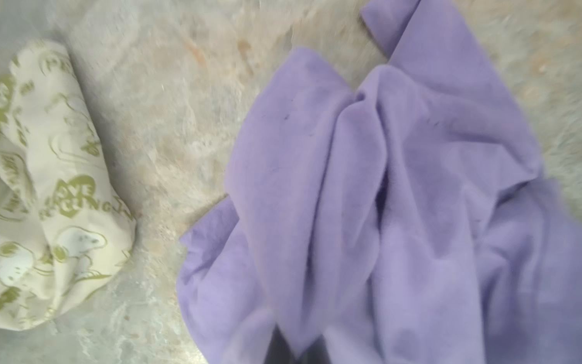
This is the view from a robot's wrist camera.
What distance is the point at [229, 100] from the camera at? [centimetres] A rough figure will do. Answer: 23
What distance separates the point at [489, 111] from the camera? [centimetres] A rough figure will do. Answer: 18
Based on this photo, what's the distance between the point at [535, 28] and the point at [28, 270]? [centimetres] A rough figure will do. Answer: 43
